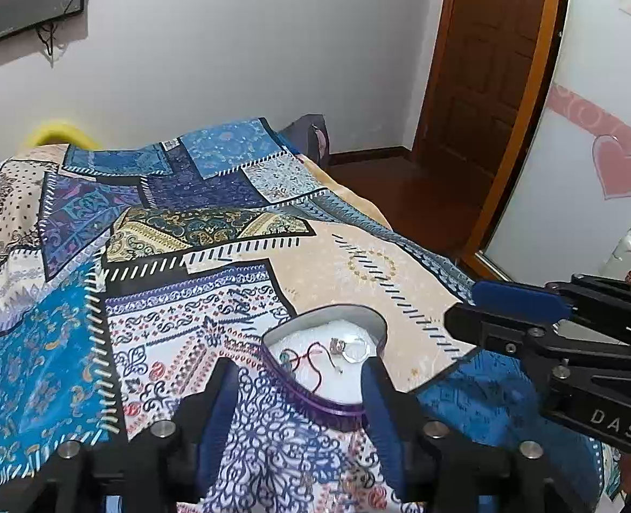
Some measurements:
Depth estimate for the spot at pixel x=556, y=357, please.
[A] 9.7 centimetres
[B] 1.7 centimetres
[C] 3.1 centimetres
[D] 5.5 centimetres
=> A
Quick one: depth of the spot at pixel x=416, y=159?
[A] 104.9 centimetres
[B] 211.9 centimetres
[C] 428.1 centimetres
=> B
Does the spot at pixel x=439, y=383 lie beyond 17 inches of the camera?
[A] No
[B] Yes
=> A
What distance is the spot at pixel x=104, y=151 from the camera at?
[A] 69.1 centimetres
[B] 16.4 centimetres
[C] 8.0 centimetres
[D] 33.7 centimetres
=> A
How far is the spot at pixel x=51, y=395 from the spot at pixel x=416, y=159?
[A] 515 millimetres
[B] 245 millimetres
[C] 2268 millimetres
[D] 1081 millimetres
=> C
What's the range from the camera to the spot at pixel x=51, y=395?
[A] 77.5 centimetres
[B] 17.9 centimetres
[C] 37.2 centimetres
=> B
